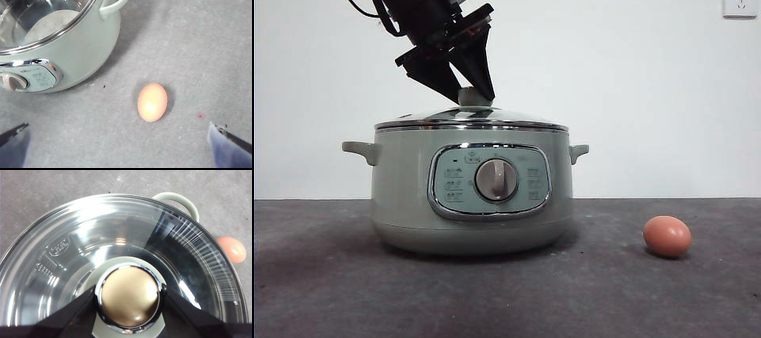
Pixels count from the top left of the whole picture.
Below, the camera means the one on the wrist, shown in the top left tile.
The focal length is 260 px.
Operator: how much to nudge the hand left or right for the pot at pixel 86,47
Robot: 5.3 centimetres to the left.
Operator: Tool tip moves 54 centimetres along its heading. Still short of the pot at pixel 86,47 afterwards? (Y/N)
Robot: N.
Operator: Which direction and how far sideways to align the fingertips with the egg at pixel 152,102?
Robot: 3.8 centimetres to the right.
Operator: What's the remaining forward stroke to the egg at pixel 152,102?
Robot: 21.5 centimetres.
